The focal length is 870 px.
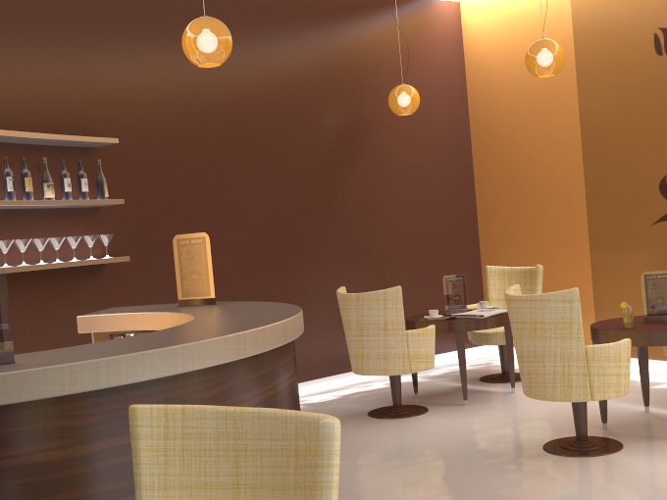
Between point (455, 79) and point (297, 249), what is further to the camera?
point (455, 79)

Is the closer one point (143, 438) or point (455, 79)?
point (143, 438)

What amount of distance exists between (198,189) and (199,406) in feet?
16.6

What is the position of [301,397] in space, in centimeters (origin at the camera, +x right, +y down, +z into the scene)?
(-29, 133, 782)

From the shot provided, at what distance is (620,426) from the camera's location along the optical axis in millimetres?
5748

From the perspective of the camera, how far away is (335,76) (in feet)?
27.6

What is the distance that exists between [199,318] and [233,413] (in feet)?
5.79

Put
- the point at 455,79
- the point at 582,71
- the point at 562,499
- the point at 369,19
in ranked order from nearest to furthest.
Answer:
the point at 562,499 → the point at 582,71 → the point at 369,19 → the point at 455,79

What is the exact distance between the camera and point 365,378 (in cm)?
851

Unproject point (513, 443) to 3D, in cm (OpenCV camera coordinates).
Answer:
(116, 124, 556)

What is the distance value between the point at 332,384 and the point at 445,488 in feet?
12.0

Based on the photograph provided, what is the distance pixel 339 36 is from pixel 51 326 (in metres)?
4.08

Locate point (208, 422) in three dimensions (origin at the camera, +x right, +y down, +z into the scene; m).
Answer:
(-0.35, 0.48, 2.40)

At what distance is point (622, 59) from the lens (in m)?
7.63

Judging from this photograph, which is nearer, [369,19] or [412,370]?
[412,370]

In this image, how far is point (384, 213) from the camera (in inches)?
343

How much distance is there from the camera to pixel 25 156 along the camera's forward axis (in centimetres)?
598

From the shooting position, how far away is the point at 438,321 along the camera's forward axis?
6.91 metres

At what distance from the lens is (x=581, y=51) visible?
801cm

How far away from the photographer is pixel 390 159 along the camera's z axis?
8.78 metres

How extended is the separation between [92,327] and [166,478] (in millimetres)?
2736

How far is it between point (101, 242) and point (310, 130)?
2.50 m

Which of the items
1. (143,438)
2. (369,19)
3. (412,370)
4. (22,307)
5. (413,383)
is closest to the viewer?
(143,438)
